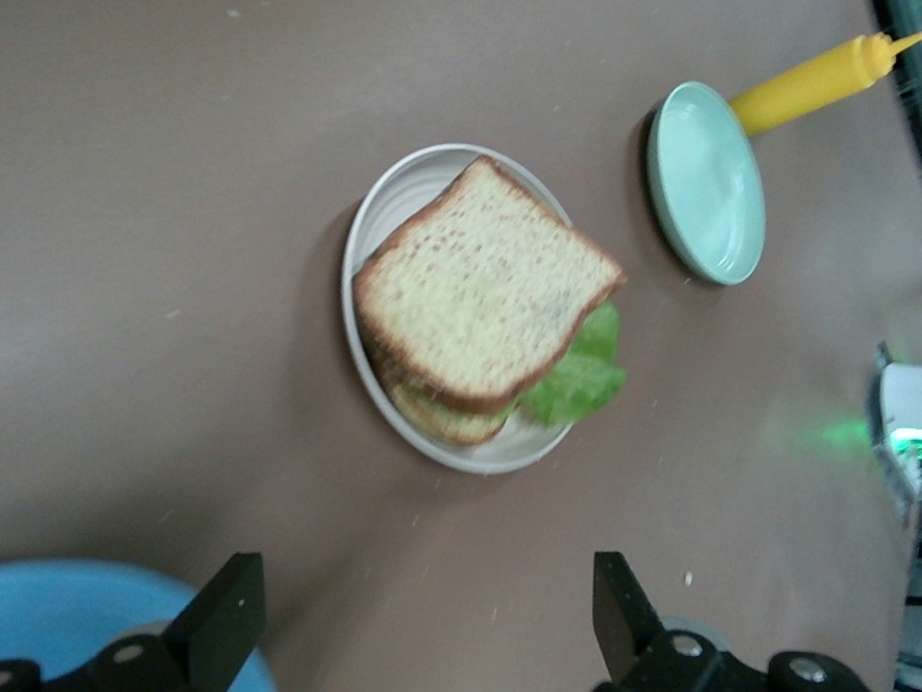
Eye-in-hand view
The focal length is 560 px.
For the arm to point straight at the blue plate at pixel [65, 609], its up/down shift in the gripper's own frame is 3.7 cm down.
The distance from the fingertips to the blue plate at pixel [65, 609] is 14.9 cm.
